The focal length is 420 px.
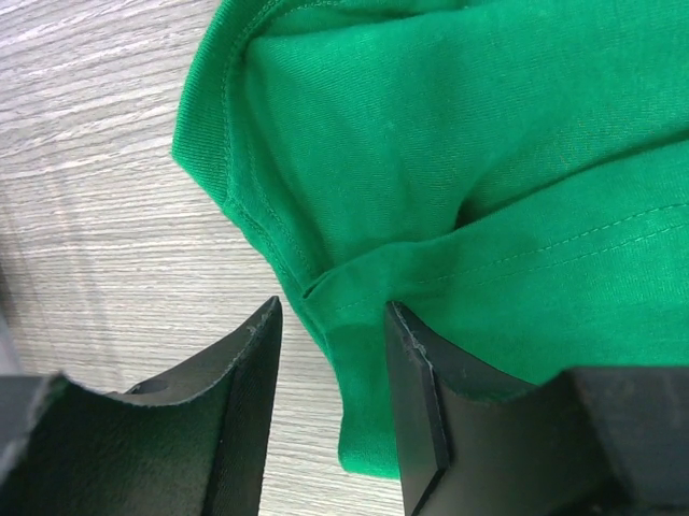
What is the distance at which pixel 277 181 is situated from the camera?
5.16 inches

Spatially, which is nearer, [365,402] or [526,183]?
[526,183]

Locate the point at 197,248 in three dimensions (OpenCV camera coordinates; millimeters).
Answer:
(-60, -5, 172)

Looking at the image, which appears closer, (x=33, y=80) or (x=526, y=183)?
(x=526, y=183)

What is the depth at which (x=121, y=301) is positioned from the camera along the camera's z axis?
0.196 metres

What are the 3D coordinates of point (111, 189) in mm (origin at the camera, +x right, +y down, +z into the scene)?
(-98, -30, 176)

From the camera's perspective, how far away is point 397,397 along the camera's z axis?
126 mm

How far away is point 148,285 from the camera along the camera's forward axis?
0.187m

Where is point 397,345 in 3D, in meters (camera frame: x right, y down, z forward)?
(0.015, 0.025, 0.122)

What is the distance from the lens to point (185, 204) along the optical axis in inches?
6.58

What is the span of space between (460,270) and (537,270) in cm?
2.2

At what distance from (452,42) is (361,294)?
7.7 centimetres

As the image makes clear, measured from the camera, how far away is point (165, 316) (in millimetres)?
189

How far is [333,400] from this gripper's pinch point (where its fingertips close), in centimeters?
4.7

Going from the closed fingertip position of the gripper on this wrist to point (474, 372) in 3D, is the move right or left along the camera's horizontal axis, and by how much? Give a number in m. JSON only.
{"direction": "right", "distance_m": 0.029}

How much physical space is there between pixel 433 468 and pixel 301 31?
0.115m

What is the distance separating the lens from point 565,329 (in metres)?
0.125

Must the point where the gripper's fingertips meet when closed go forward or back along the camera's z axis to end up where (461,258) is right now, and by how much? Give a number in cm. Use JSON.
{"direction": "back", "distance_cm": 2.3}

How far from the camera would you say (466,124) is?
0.109 m

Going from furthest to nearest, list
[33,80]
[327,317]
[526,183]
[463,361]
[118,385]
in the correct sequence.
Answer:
[118,385]
[33,80]
[327,317]
[526,183]
[463,361]

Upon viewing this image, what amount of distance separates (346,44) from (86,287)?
0.550 ft

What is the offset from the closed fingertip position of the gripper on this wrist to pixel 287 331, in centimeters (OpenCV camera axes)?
(-2.0, 1.1, 2.1)

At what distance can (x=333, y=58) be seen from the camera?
112mm

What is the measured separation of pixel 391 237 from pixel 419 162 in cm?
2.4

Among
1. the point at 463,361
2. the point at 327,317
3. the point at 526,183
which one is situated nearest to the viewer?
the point at 463,361

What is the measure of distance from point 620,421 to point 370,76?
0.100m

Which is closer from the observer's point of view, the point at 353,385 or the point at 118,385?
the point at 353,385
